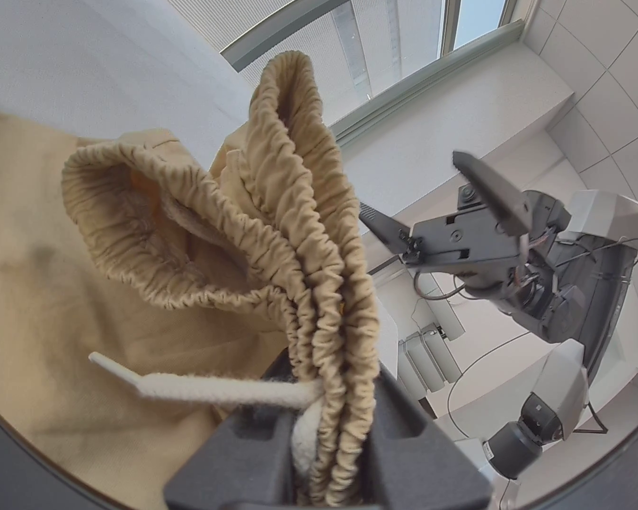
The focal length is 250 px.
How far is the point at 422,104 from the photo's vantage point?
1.72 metres

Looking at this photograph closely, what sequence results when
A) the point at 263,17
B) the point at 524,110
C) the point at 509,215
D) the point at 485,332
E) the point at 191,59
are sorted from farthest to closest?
the point at 485,332
the point at 524,110
the point at 263,17
the point at 191,59
the point at 509,215

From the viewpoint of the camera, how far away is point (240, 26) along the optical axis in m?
0.89

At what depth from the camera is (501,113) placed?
1566 mm

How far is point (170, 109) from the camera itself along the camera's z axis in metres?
0.28

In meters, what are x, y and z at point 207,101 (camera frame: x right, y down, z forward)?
(-0.242, -0.322, 0.432)

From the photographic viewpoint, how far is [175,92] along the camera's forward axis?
31.7 cm

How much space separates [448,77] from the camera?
1.63 m

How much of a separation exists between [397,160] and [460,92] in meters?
0.86

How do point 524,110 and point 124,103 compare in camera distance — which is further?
point 524,110

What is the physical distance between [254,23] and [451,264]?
146.3 centimetres

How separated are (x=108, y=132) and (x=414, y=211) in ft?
7.33

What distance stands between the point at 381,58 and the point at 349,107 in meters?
0.46

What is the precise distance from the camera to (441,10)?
3.743 ft

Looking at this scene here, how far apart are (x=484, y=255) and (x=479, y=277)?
0.04 metres

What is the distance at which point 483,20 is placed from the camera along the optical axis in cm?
129.0

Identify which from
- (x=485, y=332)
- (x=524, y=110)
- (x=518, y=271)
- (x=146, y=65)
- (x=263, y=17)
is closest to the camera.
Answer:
(x=518, y=271)

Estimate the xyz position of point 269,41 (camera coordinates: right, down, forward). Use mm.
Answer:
(-262, -1070, 945)

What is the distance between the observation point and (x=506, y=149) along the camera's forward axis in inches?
73.84

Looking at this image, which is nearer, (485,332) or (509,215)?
(509,215)

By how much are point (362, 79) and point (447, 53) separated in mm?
976

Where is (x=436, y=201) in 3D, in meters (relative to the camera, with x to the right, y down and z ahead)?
(1.179, -0.510, 2.261)

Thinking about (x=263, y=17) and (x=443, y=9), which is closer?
(x=263, y=17)
